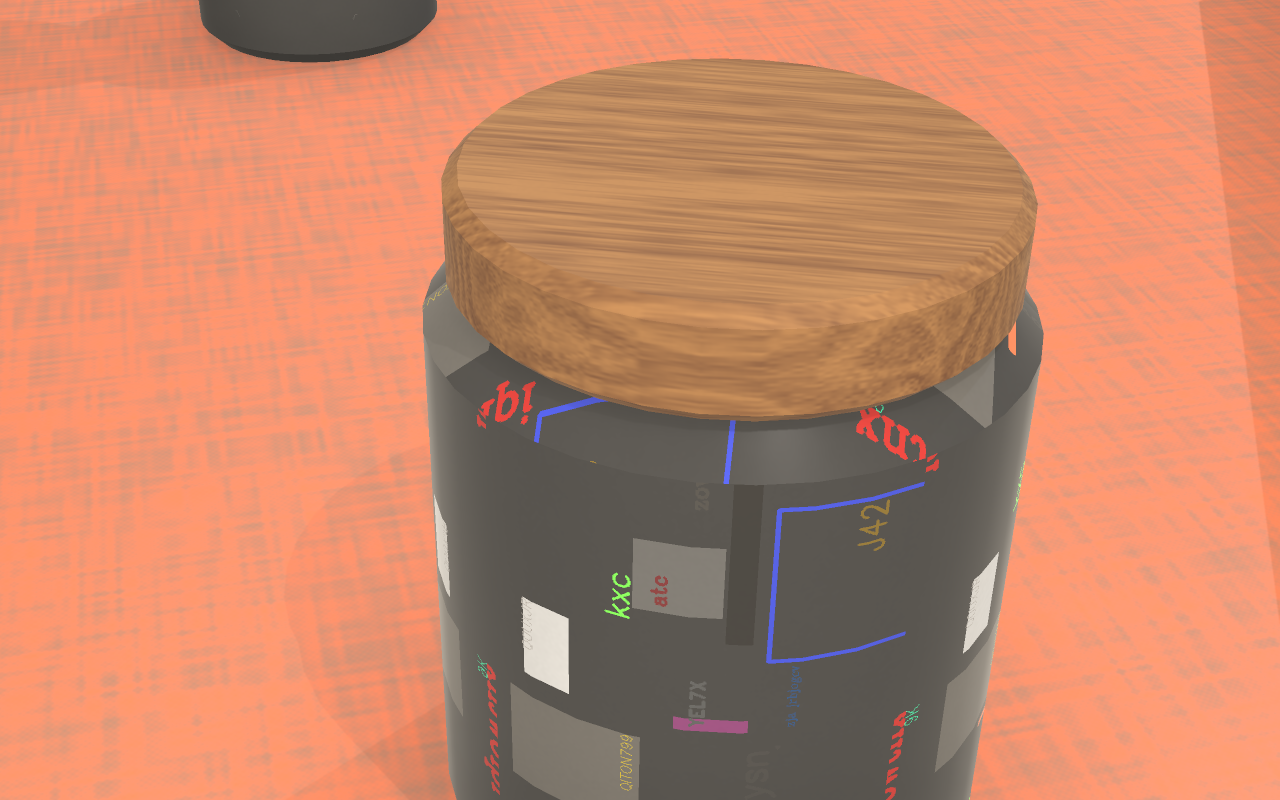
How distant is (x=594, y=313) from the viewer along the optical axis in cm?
19.2

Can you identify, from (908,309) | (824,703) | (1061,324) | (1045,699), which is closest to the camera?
(908,309)

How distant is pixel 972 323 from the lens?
0.200 m

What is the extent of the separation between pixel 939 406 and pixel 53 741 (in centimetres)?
15.4

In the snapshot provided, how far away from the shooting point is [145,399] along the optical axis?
1.175ft

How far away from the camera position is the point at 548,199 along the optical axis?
0.209m

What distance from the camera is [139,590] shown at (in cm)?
30.7

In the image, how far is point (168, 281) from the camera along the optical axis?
0.399m

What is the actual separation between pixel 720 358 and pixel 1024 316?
0.051 m

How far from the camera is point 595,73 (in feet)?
0.793

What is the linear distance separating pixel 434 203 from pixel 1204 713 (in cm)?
22.8

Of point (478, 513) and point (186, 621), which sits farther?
point (186, 621)

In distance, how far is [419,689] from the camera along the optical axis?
287mm

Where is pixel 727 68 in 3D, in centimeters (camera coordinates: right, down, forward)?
(1.2, -4.6, 24.4)

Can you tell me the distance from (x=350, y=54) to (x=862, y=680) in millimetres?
340

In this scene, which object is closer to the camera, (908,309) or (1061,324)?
(908,309)

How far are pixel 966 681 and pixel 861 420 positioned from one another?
0.051 m

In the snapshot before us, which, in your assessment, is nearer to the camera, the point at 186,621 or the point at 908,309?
the point at 908,309

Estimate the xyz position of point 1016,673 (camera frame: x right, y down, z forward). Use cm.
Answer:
(6.2, 4.5, 29.2)

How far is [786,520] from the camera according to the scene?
0.651 feet

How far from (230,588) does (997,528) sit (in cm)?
14.6

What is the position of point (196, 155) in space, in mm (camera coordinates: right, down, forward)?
(-114, -63, 455)

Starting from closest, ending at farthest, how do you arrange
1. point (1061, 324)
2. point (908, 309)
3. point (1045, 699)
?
1. point (908, 309)
2. point (1045, 699)
3. point (1061, 324)
